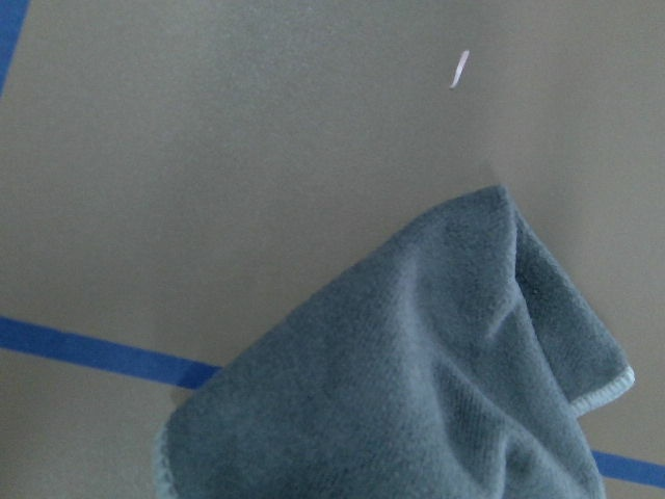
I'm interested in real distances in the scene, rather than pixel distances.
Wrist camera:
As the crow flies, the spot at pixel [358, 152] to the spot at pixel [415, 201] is 2.8 cm.
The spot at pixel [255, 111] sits 16.6 cm from the camera.
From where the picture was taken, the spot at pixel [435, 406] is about 14.8 cm away.
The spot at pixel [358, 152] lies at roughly 17.5 cm from the camera.
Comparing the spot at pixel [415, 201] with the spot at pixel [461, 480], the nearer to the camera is the spot at pixel [461, 480].
